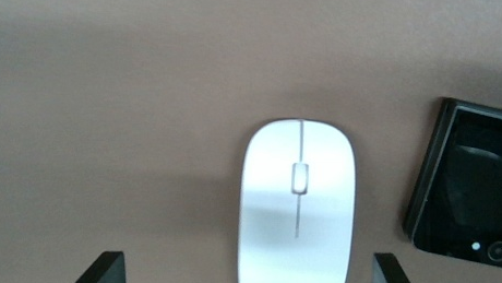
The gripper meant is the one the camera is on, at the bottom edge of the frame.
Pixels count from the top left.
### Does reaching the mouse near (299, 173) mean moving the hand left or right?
right

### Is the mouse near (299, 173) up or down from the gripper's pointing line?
up

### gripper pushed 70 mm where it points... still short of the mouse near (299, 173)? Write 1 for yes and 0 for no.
0

